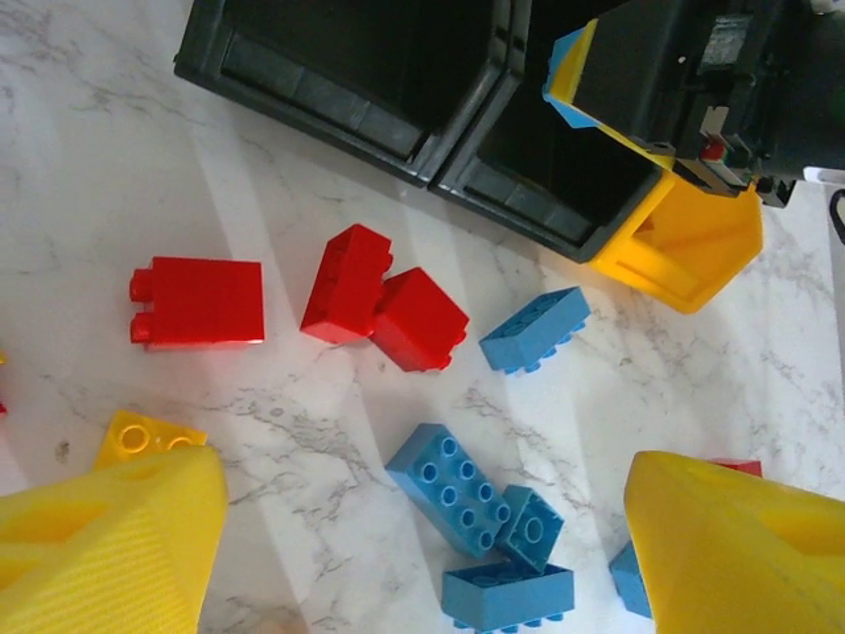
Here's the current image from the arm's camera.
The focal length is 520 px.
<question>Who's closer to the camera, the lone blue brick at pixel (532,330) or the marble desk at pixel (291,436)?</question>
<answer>The marble desk is closer to the camera.</answer>
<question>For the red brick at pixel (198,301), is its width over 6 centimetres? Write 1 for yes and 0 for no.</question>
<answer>0</answer>
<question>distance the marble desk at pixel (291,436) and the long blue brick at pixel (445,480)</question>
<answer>approx 7.6 centimetres</answer>
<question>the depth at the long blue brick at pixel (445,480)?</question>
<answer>Roughly 24.8 centimetres from the viewpoint.</answer>
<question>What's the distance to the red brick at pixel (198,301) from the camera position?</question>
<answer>About 18.6 centimetres.</answer>
